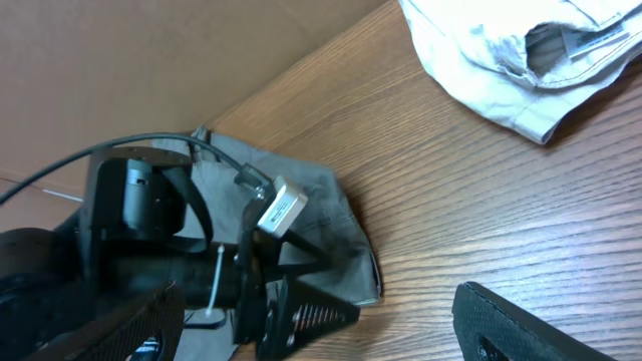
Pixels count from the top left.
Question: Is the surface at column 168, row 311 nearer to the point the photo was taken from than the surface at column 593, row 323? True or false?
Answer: true

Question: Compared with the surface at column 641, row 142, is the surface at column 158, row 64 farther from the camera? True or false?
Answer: true

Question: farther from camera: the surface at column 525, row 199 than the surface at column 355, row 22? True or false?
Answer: false

